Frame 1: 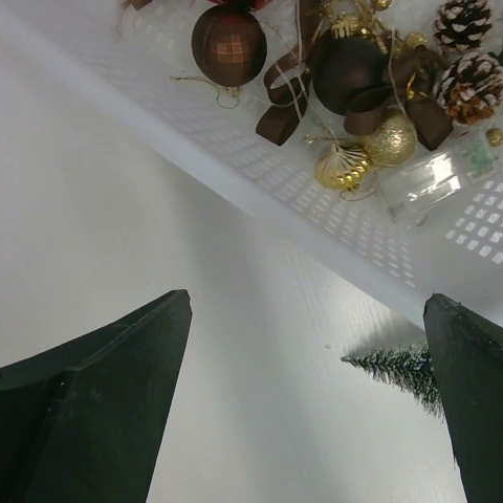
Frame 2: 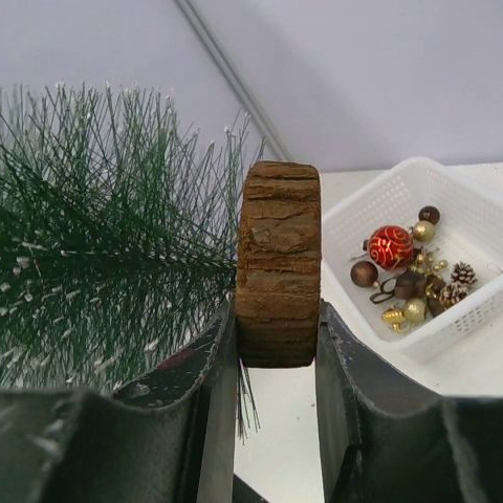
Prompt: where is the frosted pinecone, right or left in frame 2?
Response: right

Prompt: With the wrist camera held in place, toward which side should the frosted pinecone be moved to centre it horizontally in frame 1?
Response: left

